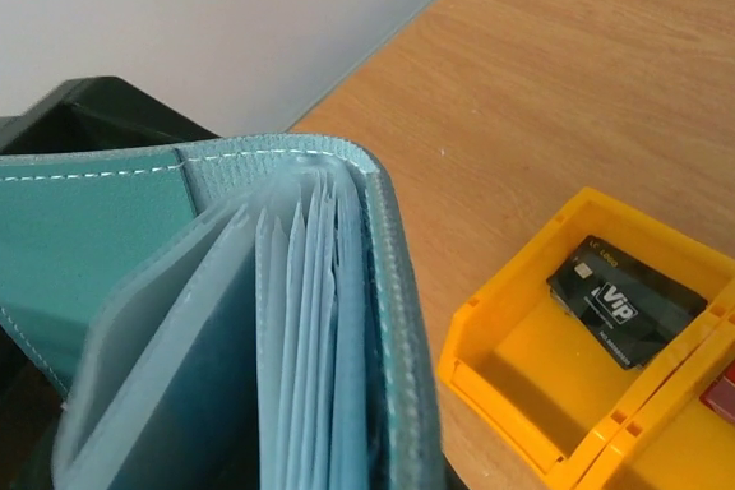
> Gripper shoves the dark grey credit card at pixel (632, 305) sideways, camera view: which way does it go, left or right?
Right
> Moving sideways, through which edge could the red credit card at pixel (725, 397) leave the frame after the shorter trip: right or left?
Right
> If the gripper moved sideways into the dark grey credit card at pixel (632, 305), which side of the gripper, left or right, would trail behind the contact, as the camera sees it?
Left
